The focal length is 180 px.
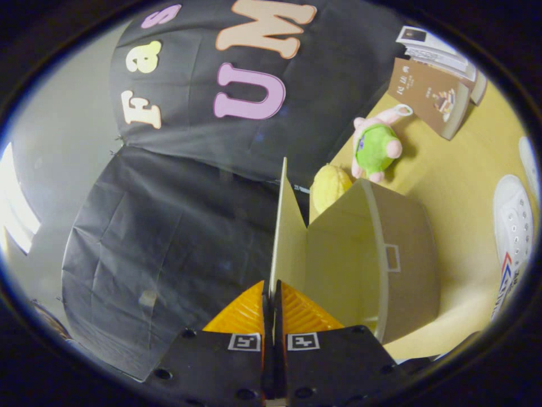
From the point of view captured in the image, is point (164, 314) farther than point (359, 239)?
Yes

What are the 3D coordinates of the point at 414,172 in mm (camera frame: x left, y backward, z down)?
(-309, -307, -80)

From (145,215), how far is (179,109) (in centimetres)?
62.6

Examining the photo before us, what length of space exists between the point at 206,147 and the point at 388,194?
93.0 centimetres

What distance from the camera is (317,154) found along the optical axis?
83.5cm

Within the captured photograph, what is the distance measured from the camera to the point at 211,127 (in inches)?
32.11

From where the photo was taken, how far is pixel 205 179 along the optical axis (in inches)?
37.97

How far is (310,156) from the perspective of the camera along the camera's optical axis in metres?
0.854

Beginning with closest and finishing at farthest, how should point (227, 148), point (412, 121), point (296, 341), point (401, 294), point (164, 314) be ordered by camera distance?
point (296, 341) < point (401, 294) < point (412, 121) < point (164, 314) < point (227, 148)

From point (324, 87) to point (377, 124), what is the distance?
36.9 centimetres

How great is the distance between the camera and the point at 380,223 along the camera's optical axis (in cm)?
19.3

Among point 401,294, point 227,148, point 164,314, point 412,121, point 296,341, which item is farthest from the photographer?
point 227,148

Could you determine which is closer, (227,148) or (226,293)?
(226,293)

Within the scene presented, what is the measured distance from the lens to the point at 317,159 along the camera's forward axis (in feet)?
2.808

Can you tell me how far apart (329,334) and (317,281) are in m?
0.293

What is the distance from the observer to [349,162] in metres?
0.592

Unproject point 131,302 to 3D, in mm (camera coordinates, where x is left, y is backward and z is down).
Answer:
(624, -520, 490)

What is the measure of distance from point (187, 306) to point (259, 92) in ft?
3.425

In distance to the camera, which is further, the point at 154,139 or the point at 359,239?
the point at 154,139

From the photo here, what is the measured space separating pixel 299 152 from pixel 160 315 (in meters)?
1.062

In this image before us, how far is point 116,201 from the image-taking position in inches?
29.75

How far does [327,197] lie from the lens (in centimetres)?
53.0

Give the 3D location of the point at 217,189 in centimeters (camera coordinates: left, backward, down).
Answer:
(28.1, -94.8, -8.9)
